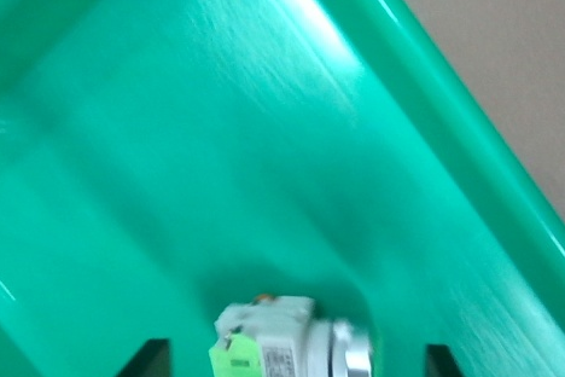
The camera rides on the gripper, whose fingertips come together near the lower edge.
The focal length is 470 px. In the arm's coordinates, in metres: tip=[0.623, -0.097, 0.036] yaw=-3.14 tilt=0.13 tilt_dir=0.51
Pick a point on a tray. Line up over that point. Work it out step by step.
Tray: pixel (180, 144)
Where the gripper would land: (301, 363)
Error right in the image ≈ -0.054 m
Error up in the image ≈ 0.079 m
Image right, in the arm's axes = (cos(yaw), sin(yaw)) = (cos(-3.14), sin(-3.14)) = (-1.000, -0.002)
Image up, in the arm's axes = (-sin(yaw), cos(yaw)) = (0.002, -1.000)
Move = error right × image right + error up × image up = -0.054 × (-1.000, -0.002) + 0.079 × (0.002, -1.000) = (0.054, -0.079) m
Target = tip + move = (0.623, -0.097) + (0.054, -0.079) = (0.677, -0.176) m
Length of the move = √(0.054² + (-0.079)²) = 0.096 m
Lined up before moving (within 0.02 m)? 0.096 ≥ 0.02, so no
